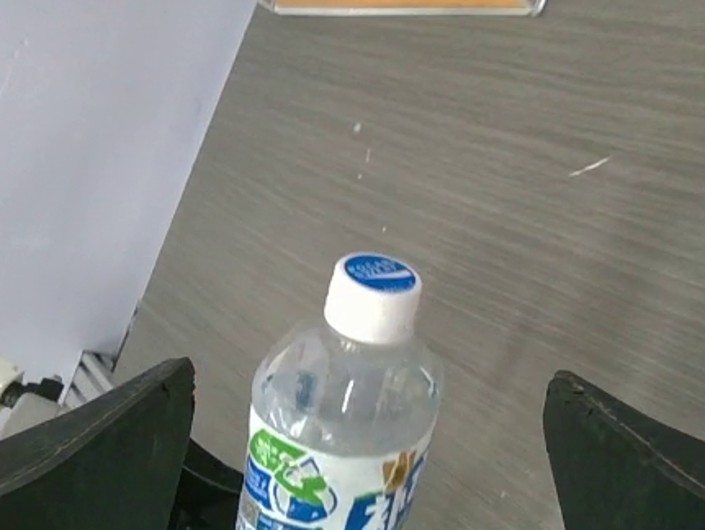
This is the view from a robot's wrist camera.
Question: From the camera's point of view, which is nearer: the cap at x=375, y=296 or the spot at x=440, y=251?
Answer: Pretty sure it's the cap at x=375, y=296.

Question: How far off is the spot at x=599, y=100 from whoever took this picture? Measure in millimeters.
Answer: It's roughly 385 millimeters from the lens.

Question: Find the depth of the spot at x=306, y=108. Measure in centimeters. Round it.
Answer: Roughly 57 centimeters from the viewpoint.

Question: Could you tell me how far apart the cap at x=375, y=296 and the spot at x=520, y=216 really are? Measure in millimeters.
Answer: 229 millimeters

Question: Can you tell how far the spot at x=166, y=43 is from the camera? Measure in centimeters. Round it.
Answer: The camera is 68 centimeters from the spot at x=166, y=43.

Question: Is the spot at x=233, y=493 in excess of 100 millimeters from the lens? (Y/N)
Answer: Y

